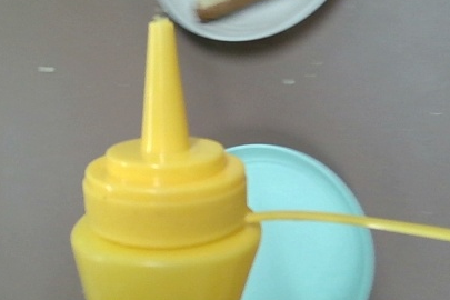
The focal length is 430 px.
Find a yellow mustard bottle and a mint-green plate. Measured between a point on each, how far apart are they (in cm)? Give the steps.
Yellow mustard bottle: pixel (166, 243), depth ~ 8.6 cm
Mint-green plate: pixel (309, 287), depth ~ 38.9 cm
Offset across the image ~ 12.4 cm
Depth offset = 38.9 - 8.6 = 30.3 cm
Total distance = sqrt(offset across the image**2 + depth offset**2) = sqrt(12.4**2 + 30.3**2) = 32.7 cm
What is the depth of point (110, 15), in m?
0.465
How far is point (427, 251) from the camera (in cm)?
35.7
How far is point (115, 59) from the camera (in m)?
0.465
